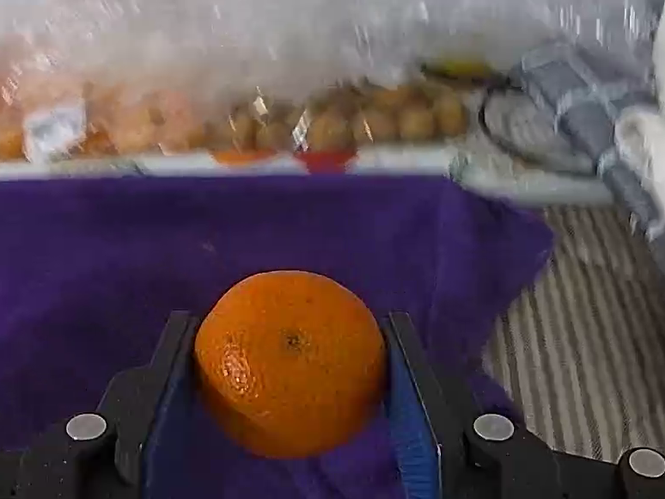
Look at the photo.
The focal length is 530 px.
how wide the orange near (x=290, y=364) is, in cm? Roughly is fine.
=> 4 cm
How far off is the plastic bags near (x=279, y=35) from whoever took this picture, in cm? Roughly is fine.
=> 31 cm
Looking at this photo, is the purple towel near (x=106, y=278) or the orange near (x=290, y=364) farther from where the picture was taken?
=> the purple towel
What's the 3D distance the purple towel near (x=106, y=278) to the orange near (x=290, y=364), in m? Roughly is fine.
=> 0.20 m
